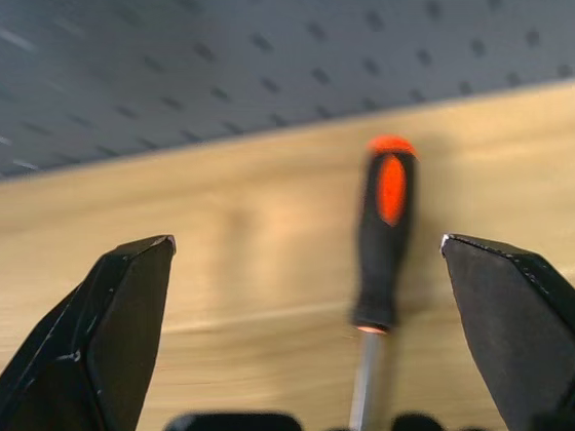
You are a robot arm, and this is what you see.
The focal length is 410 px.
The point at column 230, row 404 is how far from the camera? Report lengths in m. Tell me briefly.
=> Maybe 0.176 metres.
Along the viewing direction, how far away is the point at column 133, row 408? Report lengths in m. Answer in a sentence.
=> It's roughly 0.075 metres from the lens.
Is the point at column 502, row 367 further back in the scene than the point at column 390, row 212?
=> No
